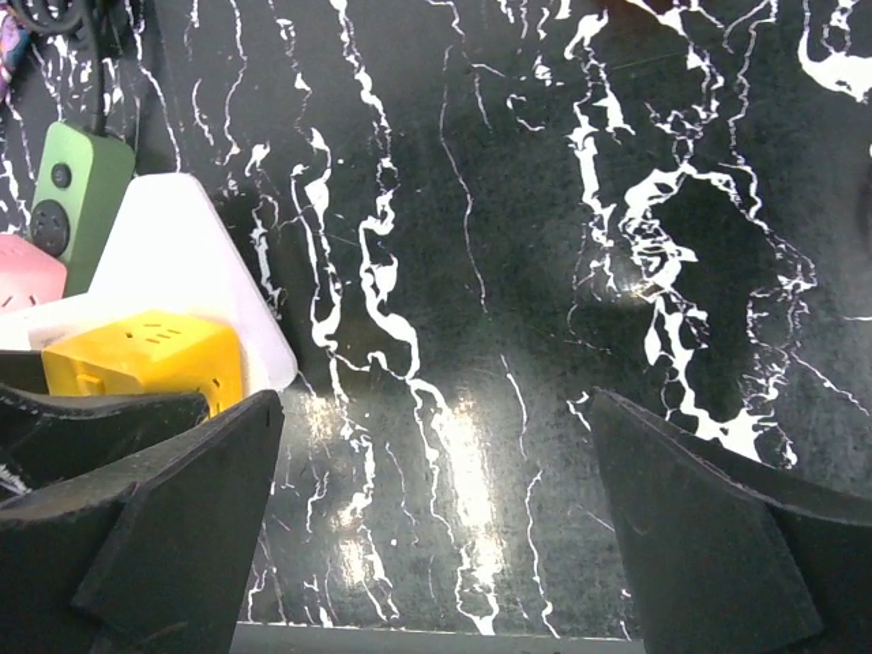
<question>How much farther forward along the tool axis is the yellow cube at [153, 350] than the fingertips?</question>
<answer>Around 6.4 centimetres</answer>
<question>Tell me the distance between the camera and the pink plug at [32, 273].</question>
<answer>Around 31.7 centimetres</answer>
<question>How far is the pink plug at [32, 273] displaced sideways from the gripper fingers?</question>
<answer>24.4 centimetres left</answer>
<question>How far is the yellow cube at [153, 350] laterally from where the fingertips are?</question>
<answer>12.5 centimetres left</answer>
